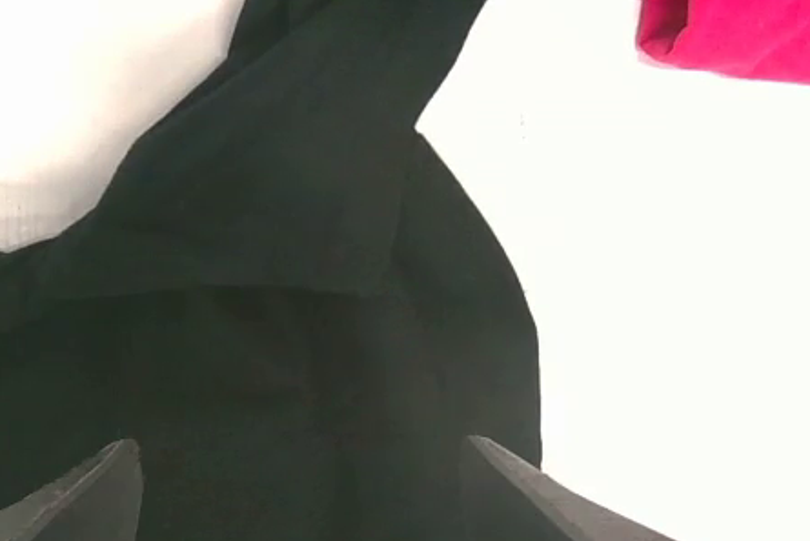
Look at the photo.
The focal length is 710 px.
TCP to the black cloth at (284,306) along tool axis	10.8 centimeters
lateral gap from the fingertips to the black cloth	0.6 centimeters to the left
